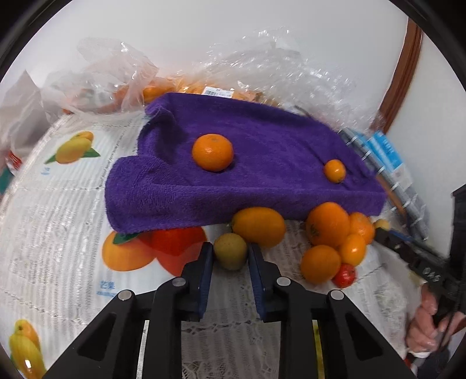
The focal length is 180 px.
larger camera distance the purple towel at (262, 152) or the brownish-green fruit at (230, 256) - the purple towel
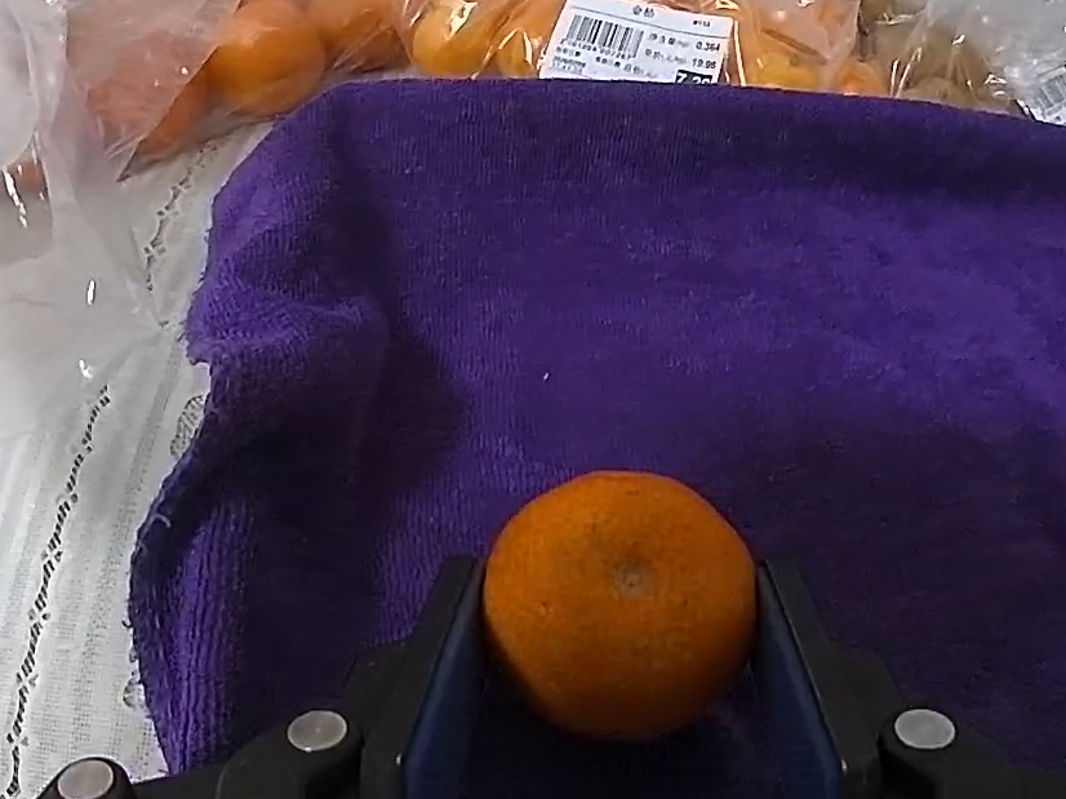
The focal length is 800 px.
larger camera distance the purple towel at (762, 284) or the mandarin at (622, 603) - the purple towel
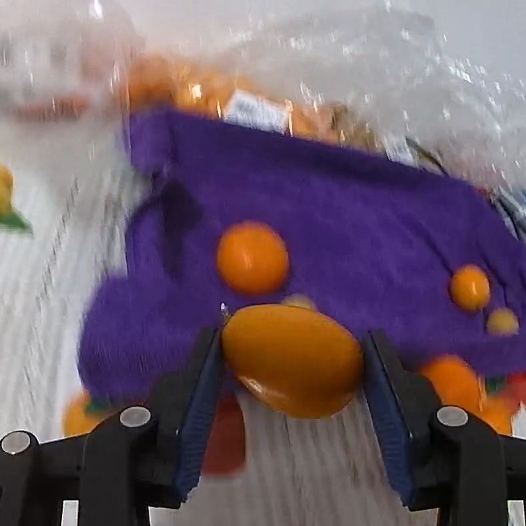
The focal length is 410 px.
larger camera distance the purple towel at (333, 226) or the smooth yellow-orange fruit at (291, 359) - the purple towel
